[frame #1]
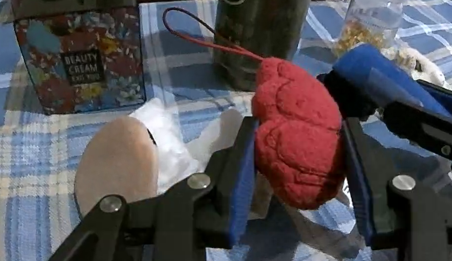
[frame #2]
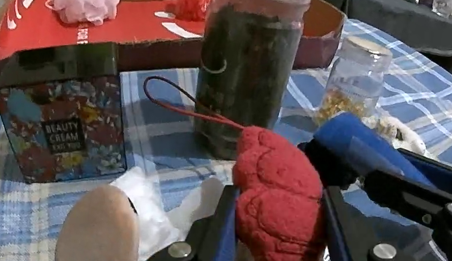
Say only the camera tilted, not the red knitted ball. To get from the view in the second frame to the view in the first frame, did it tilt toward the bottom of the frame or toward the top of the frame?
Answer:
toward the bottom of the frame
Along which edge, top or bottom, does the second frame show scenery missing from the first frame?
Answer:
top
